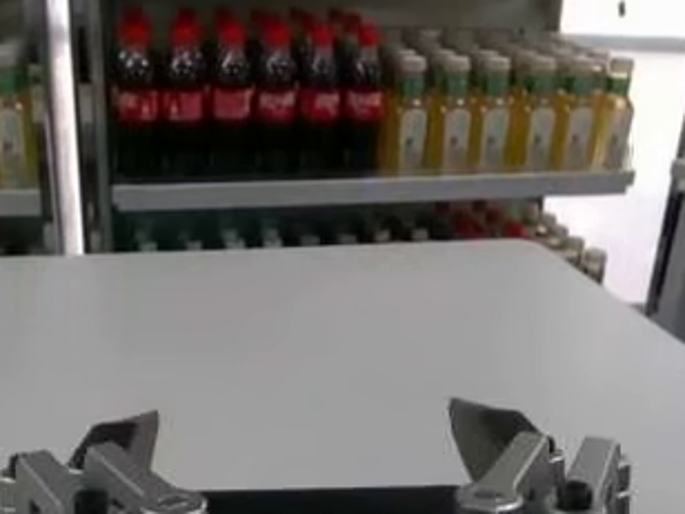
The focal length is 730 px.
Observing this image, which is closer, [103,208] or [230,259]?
[230,259]

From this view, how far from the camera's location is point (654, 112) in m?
1.856

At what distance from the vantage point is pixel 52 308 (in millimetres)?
545

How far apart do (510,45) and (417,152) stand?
0.951 feet

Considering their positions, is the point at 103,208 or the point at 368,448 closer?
the point at 368,448

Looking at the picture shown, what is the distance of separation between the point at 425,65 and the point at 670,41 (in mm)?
880

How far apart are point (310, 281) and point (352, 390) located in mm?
177

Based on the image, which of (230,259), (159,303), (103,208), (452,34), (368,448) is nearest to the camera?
(368,448)

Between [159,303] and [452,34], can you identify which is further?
[452,34]

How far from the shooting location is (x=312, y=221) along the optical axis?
142.8 centimetres

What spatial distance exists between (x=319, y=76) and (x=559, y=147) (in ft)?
1.441

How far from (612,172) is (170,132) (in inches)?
30.02

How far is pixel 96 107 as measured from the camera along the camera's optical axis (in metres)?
1.019

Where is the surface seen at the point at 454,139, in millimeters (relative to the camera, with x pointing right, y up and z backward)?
(184, 196, -1229)

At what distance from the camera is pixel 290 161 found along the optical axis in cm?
118.8

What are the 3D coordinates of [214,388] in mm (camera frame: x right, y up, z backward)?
(-82, -83, -459)

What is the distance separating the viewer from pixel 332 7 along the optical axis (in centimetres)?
142.8

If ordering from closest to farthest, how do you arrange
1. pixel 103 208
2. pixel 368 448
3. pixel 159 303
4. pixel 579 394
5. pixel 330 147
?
pixel 368 448
pixel 579 394
pixel 159 303
pixel 103 208
pixel 330 147

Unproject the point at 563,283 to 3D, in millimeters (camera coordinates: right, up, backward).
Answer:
(194, -24, -658)

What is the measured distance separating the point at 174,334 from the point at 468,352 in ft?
0.691

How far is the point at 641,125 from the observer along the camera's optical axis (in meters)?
1.858

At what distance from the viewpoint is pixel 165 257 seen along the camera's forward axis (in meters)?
0.658

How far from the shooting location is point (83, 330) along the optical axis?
51.8cm
